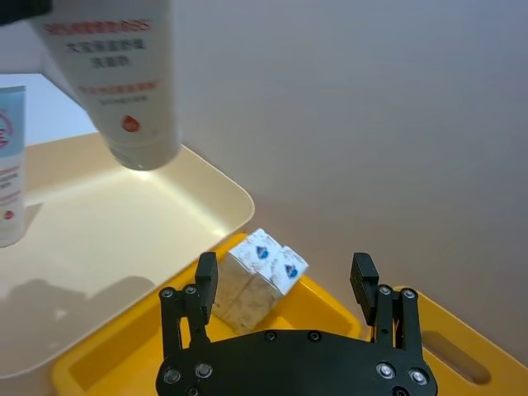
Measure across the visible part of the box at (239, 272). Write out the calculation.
Physical size ~ 3.2 cm
Endpoints: (225, 260), (249, 280)
Size in pixels = sqrt((249 - 225)**2 + (280 - 260)**2) = 31 px
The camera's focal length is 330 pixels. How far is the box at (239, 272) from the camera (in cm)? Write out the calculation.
Depth = focal length * physical size / size in pixels = 330 * 3.2 / 31 = 34.1 cm
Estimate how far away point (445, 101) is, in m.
0.29
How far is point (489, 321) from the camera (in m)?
0.34
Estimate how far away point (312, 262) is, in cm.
44.1
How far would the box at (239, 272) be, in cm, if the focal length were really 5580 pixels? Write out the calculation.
Depth = focal length * physical size / size in pixels = 5580 * 3.2 / 31 = 576.0 cm
